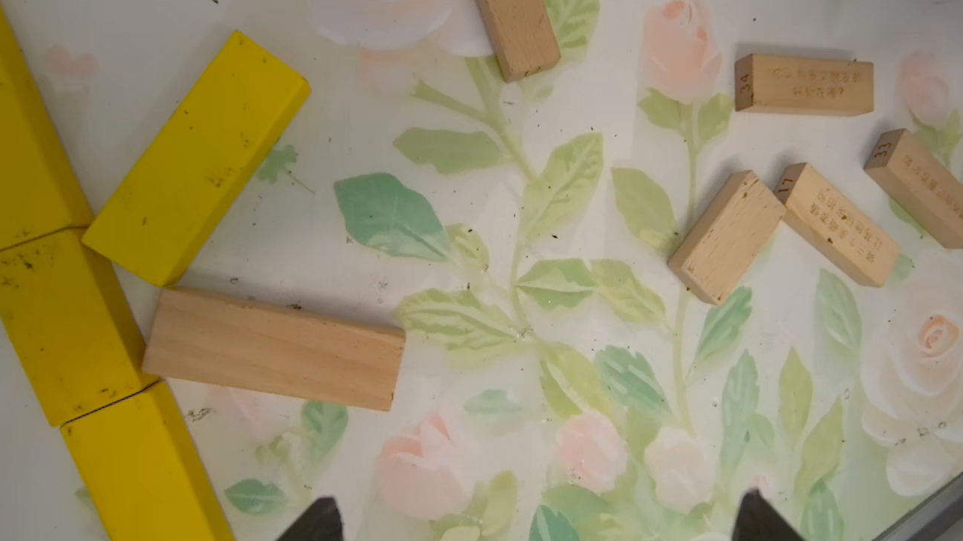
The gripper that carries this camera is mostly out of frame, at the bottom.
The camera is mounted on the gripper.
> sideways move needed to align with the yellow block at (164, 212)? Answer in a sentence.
In the left-right direction, the yellow block at (164, 212) is displaced from the claw by 13.8cm left.
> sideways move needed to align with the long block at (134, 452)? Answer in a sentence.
In the left-right direction, the long block at (134, 452) is displaced from the claw by 14.7cm left.
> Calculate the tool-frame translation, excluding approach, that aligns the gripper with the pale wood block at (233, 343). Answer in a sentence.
In the gripper frame, pointing the fingers straight at the pale wood block at (233, 343) calls for a shift of 11.6cm left and 2.9cm down.
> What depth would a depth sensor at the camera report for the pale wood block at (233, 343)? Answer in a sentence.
The depth at the pale wood block at (233, 343) is 18.9cm.
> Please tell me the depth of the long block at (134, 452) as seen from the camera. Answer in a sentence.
Relative to the camera, the long block at (134, 452) sits at a depth of 18.0cm.
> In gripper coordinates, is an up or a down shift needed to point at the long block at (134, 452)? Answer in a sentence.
To aim directly at the long block at (134, 452), the end effector must shift, in its own frame, down.
